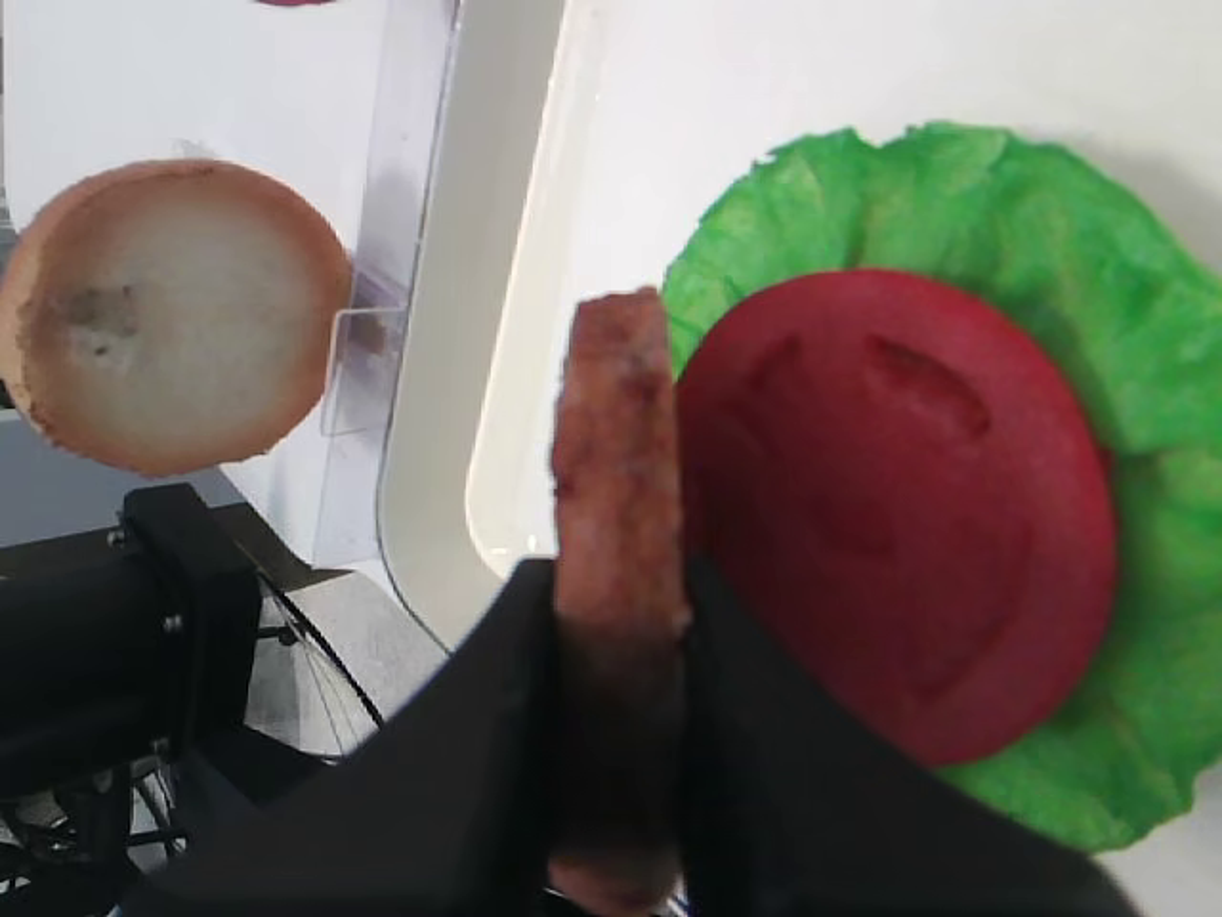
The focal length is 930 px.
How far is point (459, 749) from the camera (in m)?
0.074
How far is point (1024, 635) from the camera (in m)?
0.131
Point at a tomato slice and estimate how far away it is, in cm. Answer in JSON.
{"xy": [898, 495], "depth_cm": 14.4}
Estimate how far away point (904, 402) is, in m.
0.143
